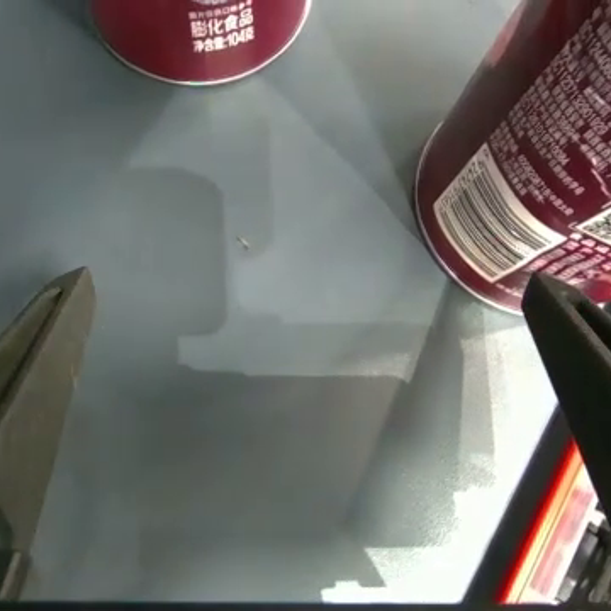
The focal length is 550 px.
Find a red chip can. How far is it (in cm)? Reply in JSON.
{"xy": [190, 41], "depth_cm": 14.8}
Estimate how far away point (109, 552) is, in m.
0.137
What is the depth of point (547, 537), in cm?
13.5
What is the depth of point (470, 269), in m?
0.142
